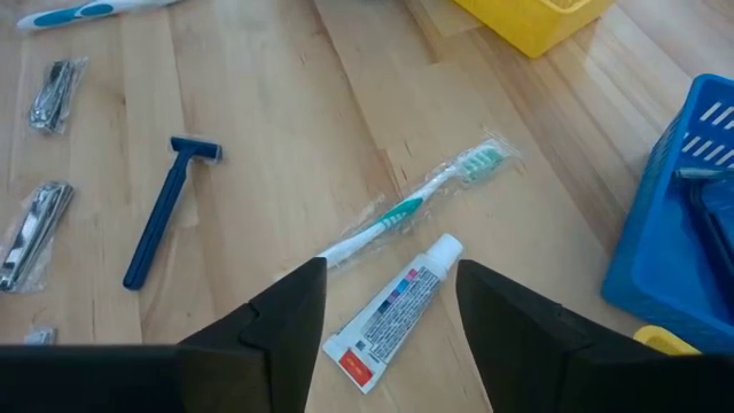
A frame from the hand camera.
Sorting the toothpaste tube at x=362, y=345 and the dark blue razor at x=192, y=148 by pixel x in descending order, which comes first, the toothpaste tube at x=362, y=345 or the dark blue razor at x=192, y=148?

the toothpaste tube

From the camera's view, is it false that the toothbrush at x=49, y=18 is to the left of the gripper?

no

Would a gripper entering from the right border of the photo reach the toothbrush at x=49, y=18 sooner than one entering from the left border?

no

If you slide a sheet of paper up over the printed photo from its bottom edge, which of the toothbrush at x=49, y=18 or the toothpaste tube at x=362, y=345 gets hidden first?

the toothpaste tube

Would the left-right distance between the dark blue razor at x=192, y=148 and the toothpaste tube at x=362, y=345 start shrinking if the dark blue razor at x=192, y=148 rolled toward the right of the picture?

yes

